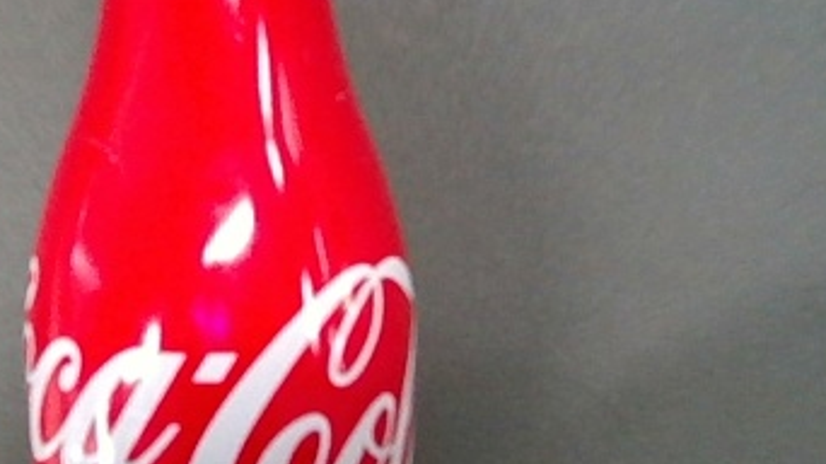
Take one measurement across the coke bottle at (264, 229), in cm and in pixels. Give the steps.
Real span ≈ 4.3 cm
Opposite edges: (42, 229), (399, 229)
Span in pixels = 399 - 42 = 357 px
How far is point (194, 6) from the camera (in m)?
0.104
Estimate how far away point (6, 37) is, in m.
0.165
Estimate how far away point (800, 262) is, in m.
0.159
